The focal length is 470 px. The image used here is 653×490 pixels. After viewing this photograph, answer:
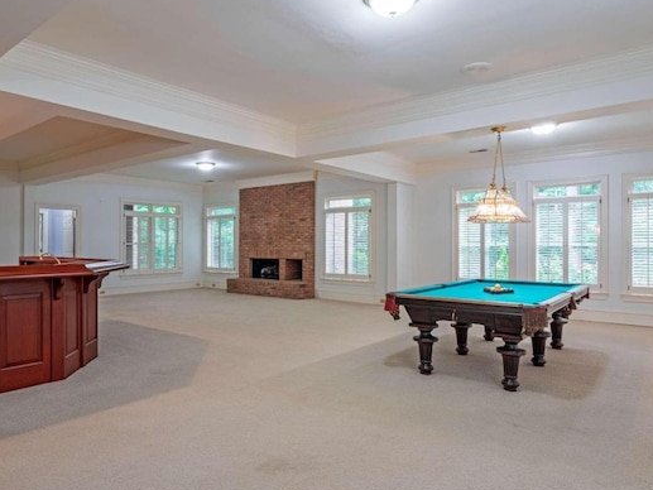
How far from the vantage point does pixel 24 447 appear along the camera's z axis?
2703 millimetres

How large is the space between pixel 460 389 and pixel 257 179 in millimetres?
8239

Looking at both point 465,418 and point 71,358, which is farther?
point 71,358

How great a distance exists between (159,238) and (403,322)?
6990 mm

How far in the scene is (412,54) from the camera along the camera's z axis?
13.2 feet

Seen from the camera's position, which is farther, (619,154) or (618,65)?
(619,154)

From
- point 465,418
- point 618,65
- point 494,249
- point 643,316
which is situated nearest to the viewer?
point 465,418

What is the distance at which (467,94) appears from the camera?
16.2ft

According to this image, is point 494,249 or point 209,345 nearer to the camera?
point 209,345

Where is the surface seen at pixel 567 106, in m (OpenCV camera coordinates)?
(2.23, -1.28, 4.45)

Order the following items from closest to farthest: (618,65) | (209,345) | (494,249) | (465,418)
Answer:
(465,418)
(618,65)
(209,345)
(494,249)

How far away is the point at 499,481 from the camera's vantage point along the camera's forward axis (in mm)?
2469

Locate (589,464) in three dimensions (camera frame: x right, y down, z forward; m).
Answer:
(1.45, 1.22, 2.68)

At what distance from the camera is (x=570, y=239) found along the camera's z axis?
7.74 metres

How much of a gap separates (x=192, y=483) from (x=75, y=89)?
3435mm

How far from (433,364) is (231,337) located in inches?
100

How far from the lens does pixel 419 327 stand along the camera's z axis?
4.48 meters

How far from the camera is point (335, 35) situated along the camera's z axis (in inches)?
143

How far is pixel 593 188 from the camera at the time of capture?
759cm

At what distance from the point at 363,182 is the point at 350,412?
22.3ft

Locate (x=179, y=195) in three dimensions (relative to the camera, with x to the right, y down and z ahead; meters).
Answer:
(-3.81, -1.29, 11.89)

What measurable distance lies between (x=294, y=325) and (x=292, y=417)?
3.60m

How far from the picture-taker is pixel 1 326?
3590 mm
